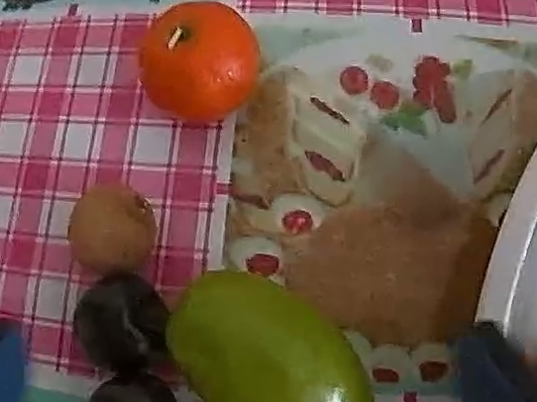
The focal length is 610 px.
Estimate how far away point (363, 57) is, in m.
0.20
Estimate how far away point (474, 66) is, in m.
0.19
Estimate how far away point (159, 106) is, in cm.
18.6
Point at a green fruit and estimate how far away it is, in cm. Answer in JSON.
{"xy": [269, 364], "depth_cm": 14.0}
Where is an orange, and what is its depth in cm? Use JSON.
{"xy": [198, 48], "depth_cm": 17.3}
